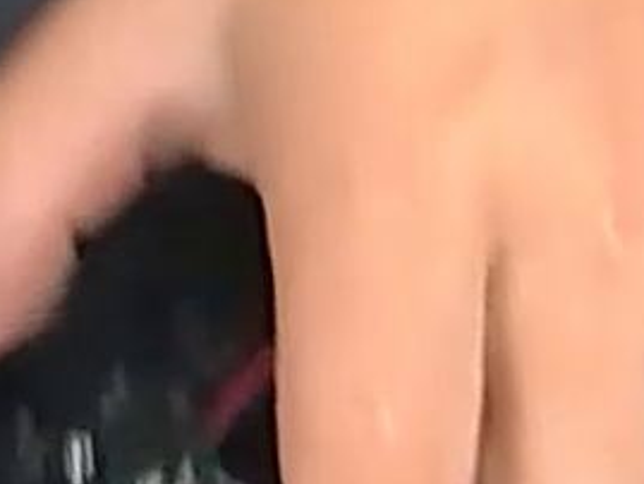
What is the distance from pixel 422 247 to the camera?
0.190 m

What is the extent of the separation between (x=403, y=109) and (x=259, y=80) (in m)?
0.023

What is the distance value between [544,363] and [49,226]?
66 mm

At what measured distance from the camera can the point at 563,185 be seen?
200 mm

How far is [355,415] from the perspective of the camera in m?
0.184

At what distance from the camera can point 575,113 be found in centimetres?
20.4

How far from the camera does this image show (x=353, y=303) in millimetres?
188

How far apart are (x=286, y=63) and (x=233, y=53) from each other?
0.42 inches

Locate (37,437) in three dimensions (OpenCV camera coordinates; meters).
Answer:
(-0.038, 0.026, 0.236)

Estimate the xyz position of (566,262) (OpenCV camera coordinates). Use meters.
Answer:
(0.027, 0.002, 0.198)

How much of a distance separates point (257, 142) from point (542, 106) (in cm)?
3.3

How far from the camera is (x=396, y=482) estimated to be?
0.182 meters

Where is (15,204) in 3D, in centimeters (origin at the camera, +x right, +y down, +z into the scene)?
(-3.8, -0.5, 22.2)

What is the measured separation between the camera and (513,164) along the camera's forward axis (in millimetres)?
197

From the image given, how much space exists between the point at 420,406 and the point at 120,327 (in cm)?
6.2

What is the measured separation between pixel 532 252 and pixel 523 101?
17 millimetres

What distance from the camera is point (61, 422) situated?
0.236 m

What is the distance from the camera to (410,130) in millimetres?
194
